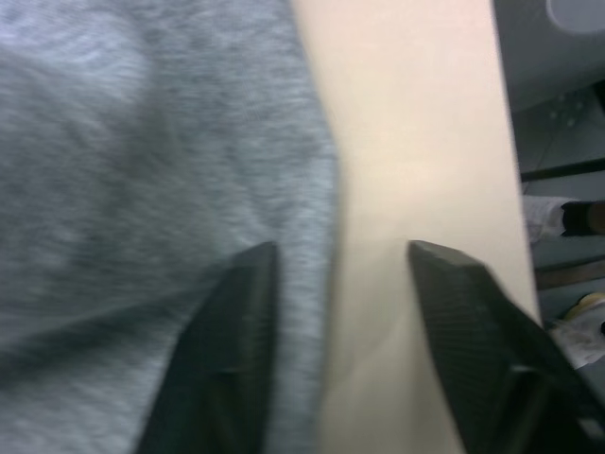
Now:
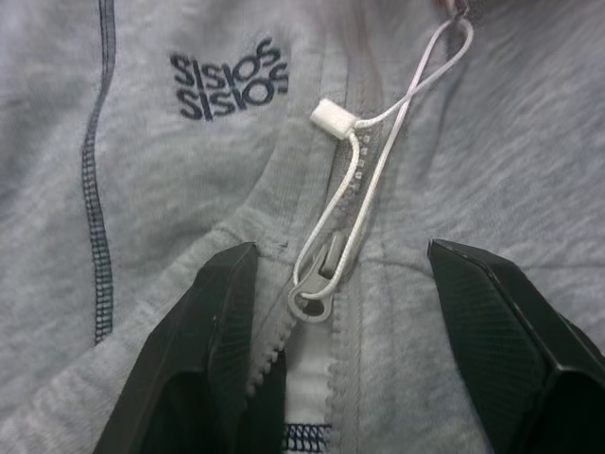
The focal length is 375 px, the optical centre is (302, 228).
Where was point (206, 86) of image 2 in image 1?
out of view
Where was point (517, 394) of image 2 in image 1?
on the gripper
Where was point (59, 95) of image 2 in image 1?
out of view
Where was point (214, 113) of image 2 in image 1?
out of view
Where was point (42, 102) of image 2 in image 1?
out of view
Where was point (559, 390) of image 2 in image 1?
on the gripper
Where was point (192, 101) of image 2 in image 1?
out of view
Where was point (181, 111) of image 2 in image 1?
out of view
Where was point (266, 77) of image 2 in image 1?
out of view
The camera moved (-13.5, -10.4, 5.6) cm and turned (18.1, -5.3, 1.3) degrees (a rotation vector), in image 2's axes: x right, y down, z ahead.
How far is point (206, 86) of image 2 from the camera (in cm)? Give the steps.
In image 1: out of view, so can't triangulate
Depth ≈ 12.3 cm
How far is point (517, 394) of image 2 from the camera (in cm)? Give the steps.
In image 1: it moves with the camera, so can't triangulate
Depth ≈ 6.5 cm
